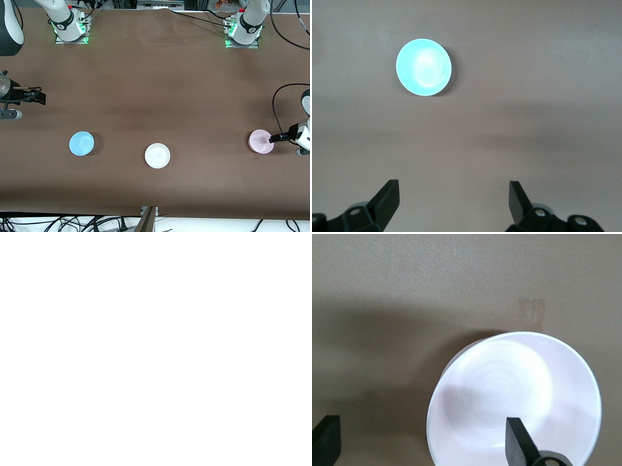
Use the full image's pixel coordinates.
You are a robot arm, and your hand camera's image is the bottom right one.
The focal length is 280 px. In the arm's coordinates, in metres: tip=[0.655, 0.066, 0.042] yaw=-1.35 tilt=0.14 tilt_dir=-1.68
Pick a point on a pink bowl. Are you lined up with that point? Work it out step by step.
Pink bowl: pixel (516, 403)
Spot straight below the gripper: (418, 389)
Offset right in the image ≈ 0.077 m
Offset up in the image ≈ -0.017 m
Image right, in the arm's axes = (cos(yaw), sin(yaw)) = (cos(-1.35), sin(-1.35)) = (0.219, -0.976)
Image up, in the arm's axes = (-sin(yaw), cos(yaw)) = (0.976, 0.219)
Move = offset right × image right + offset up × image up = 0.077 × (0.219, -0.976) + (-0.017) × (0.976, 0.219) = (0.000, -0.079) m
Target = tip + move = (0.655, 0.066) + (0.000, -0.079) = (0.655, -0.013) m
Length of the move = √(0.000² + (-0.079)²) = 0.079 m
Lined up (within 0.02 m)? 0.079 ≥ 0.02, so no
